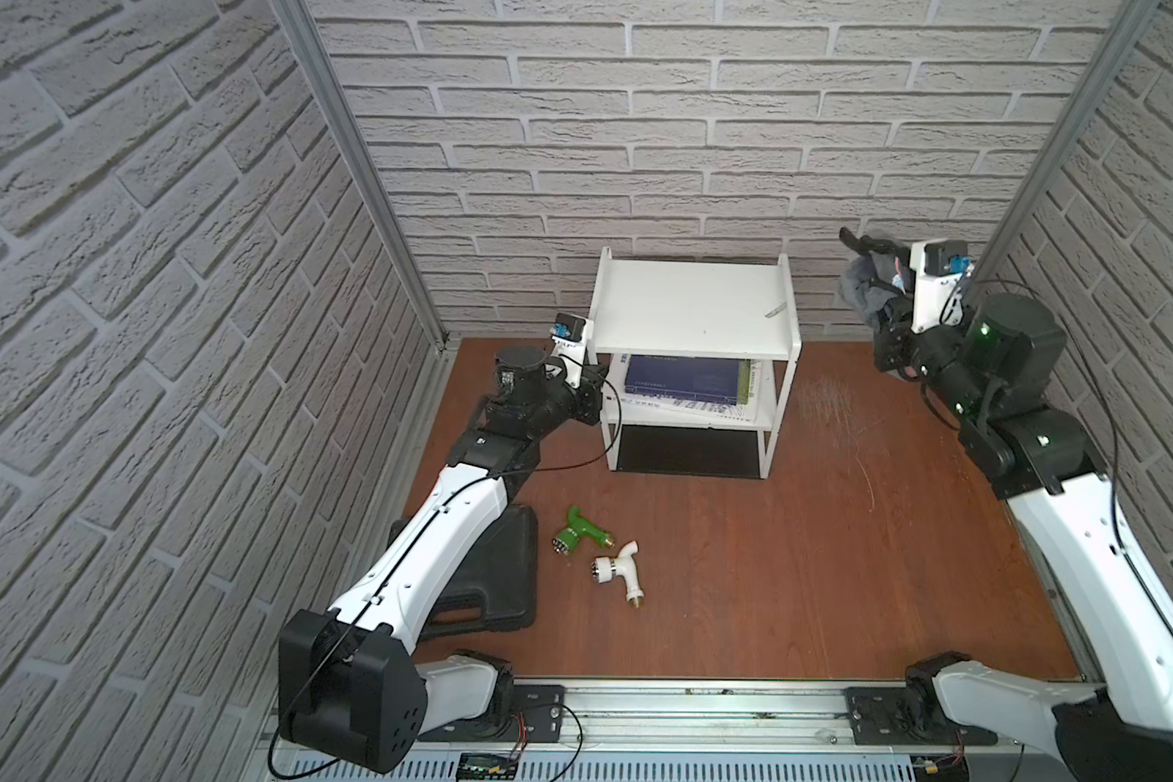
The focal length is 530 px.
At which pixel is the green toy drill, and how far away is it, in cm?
(566, 541), 88.6 cm
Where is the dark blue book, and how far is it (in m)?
(707, 379), 0.886 m
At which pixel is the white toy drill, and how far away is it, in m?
(622, 564), 0.872 m
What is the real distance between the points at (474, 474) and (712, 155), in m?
0.694
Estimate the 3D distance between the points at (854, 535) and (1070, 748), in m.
0.489
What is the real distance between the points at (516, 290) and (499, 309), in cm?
7.7
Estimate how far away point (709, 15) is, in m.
0.766
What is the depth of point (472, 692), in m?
0.609
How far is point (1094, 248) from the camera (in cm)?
83.7
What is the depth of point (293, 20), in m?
0.753
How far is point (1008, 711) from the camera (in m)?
0.542
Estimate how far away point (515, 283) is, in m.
1.151
